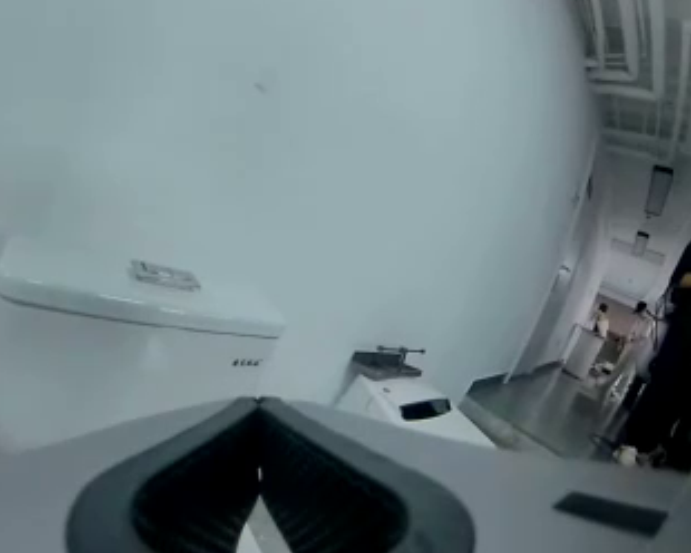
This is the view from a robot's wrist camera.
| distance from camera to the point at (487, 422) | 187.1 centimetres. |
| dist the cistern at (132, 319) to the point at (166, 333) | 4.3 centimetres. |
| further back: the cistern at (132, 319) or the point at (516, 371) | The point at (516, 371). |
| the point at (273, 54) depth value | 50.2 centimetres. |
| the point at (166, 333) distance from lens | 33.2 centimetres. |
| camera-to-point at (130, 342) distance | 30.6 centimetres. |
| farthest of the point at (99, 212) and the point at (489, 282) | The point at (489, 282). |
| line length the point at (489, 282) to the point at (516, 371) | 160.7 centimetres. |
